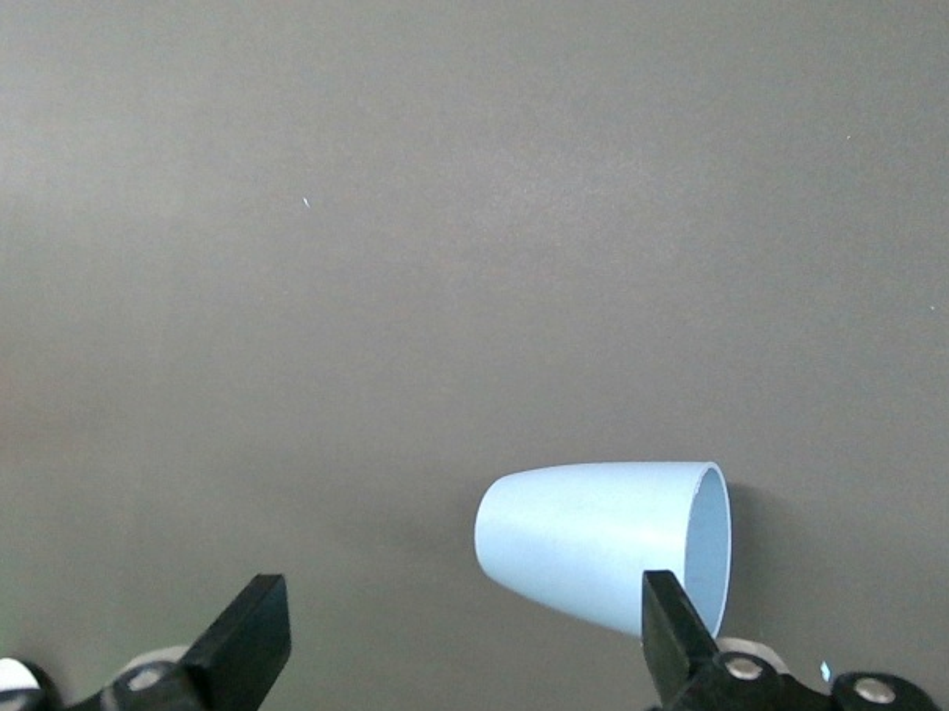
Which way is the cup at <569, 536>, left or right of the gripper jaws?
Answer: right
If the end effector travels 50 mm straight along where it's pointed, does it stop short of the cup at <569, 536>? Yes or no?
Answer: yes
